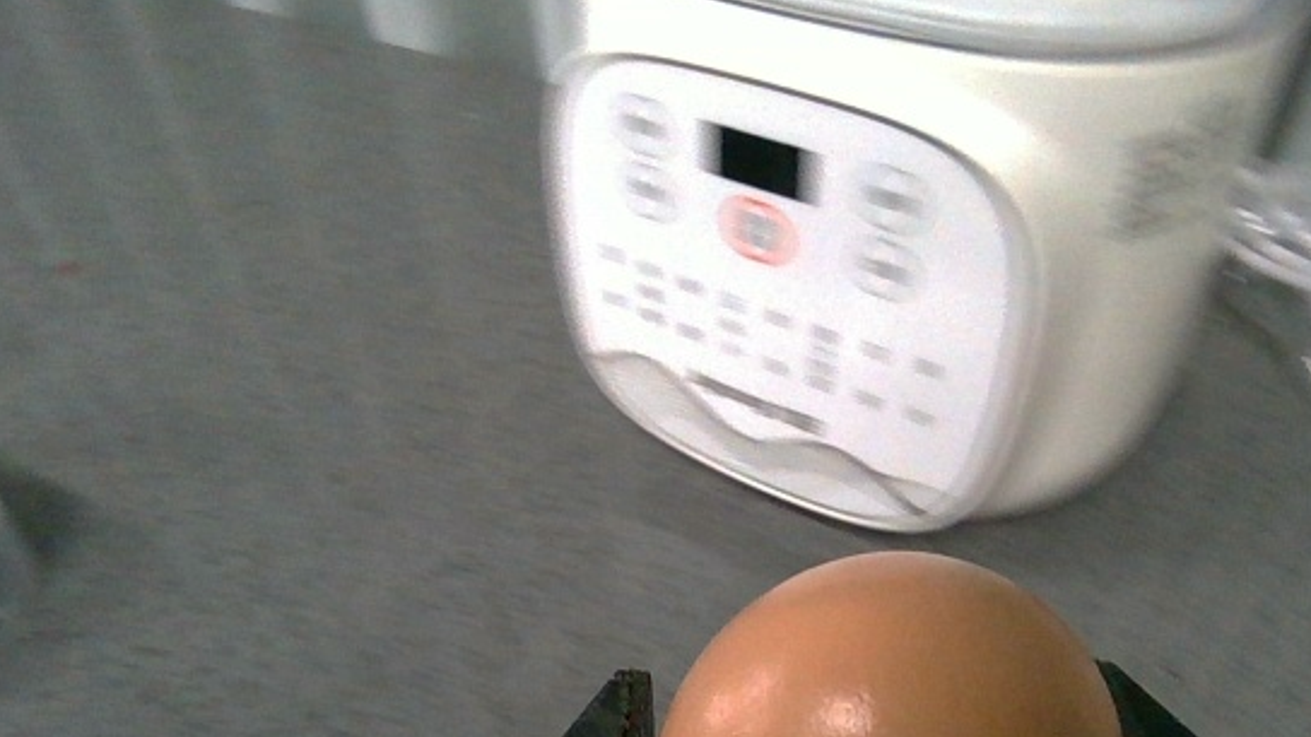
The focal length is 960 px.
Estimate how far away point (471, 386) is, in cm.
39.1
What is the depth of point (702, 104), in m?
0.241
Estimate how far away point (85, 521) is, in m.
0.335
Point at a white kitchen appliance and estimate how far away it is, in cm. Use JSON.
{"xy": [888, 181], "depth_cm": 22.6}
